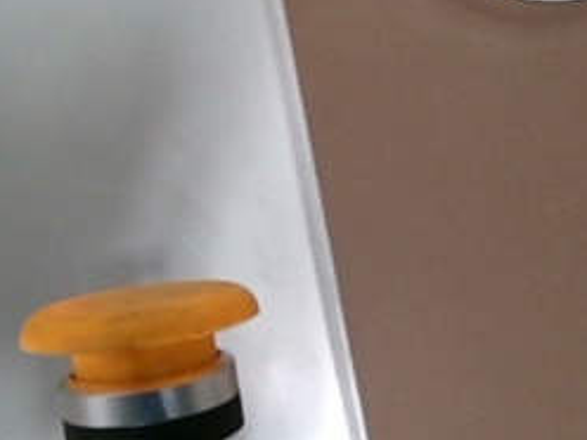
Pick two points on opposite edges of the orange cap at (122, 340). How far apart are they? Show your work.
Actual size ≈ 3.5 cm
Endpoints: (36, 354), (239, 323)
Size in the image = √((239 − 36)² + (354 − 323)²) = 205 px
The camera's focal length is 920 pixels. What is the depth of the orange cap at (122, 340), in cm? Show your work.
Depth = focal length × actual size / size in the image = 920 × 3.5 / 205 = 15.7 cm
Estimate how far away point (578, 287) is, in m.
0.444
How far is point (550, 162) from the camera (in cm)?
44.5
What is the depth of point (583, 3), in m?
0.451
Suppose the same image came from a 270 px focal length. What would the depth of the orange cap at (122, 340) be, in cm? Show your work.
Depth = focal length × actual size / size in the image = 270 × 3.5 / 205 = 4.6 cm
